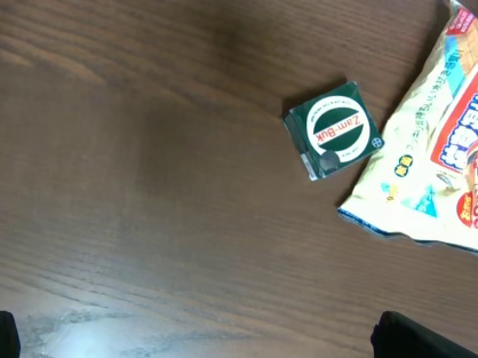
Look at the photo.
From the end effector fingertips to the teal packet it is twenty-six centimetres.
